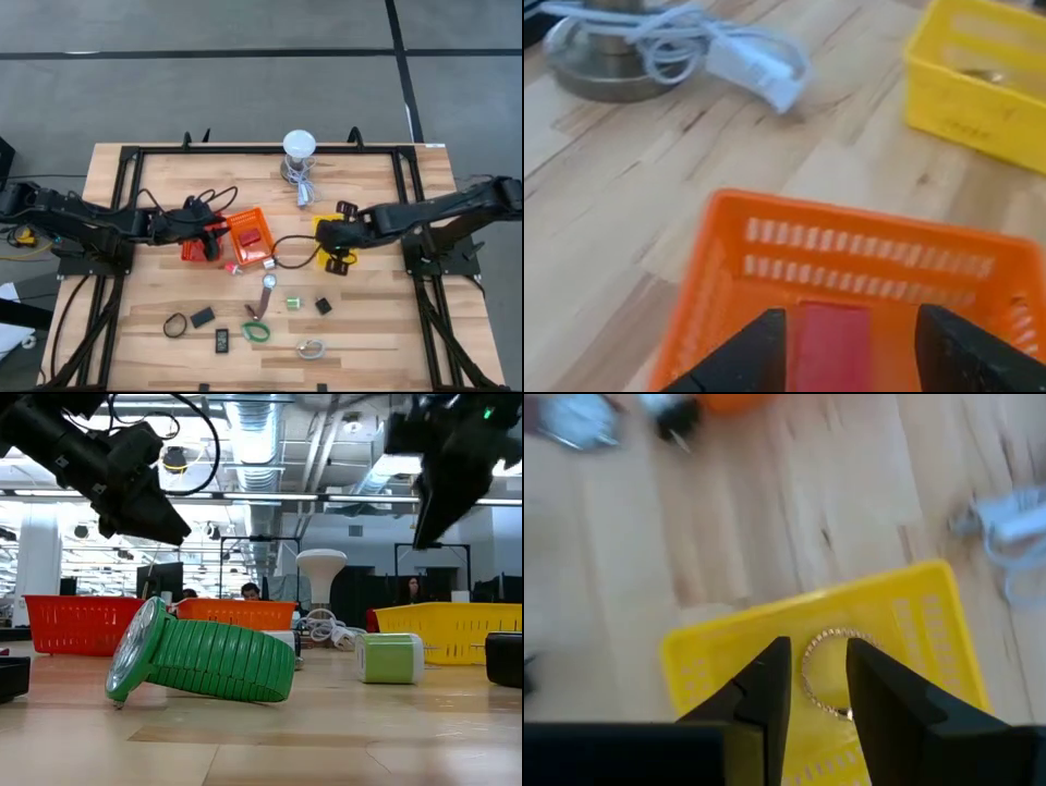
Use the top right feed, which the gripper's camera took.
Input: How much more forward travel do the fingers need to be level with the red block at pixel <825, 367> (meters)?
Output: 0.102 meters
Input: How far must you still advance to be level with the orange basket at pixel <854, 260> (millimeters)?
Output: 141 millimeters
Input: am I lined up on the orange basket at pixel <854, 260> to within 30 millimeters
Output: no
